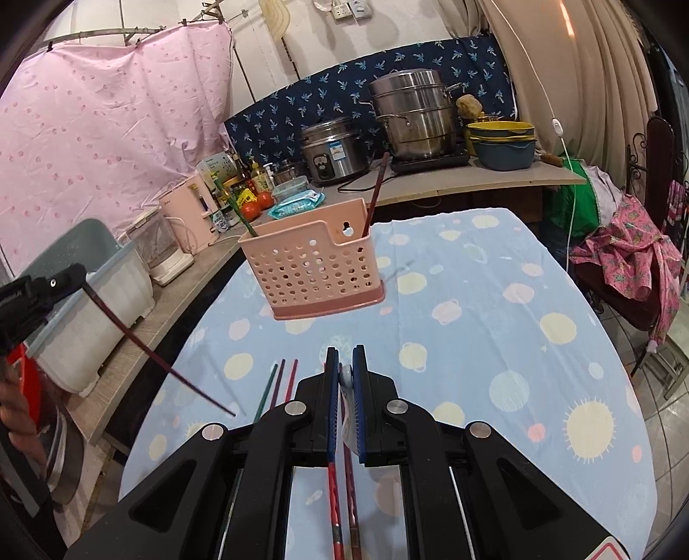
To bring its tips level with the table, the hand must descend 15.0cm.
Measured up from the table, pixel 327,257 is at 9.0cm.
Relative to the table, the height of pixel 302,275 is 7.1cm.
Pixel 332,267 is 7.2cm above the table.
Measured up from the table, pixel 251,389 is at 0.0cm.
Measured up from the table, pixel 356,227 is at 9.6cm.
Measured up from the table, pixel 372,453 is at 18.2cm.
